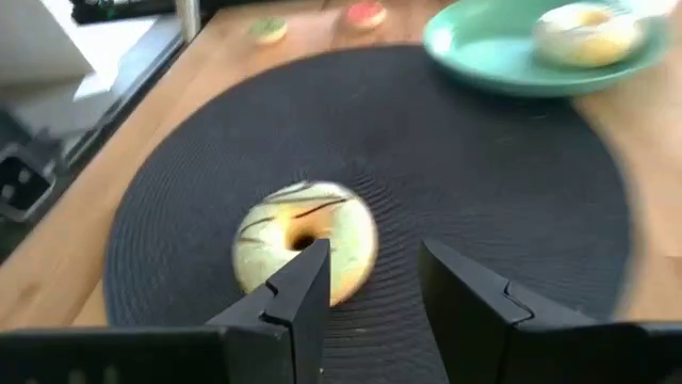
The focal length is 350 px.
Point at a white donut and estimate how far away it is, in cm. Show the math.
Pixel: (311, 211)
Opposite edges: (237, 229), (376, 251)
Span in the image = √((376 - 237)² + (251 - 229)²) = 141 px
Actual span ≈ 8.1 cm
Depth = focal length · actual span / span in the image = 350 · 8.1 / 141 = 20.1 cm
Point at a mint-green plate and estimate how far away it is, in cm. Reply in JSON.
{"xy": [476, 35], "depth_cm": 37.1}
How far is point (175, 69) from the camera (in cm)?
44.7
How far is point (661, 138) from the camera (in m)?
0.242
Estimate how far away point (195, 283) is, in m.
0.220
